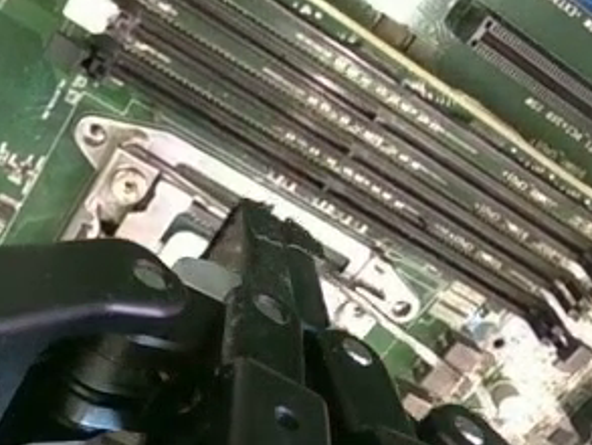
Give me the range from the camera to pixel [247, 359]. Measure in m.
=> 0.10 m.
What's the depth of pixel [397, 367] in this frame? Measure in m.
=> 0.23 m.
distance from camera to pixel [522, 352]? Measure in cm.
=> 23 cm.
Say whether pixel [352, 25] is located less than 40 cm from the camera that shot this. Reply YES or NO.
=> YES.
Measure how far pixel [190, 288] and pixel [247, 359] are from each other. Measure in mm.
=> 26 mm.
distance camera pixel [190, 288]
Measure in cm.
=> 12 cm.
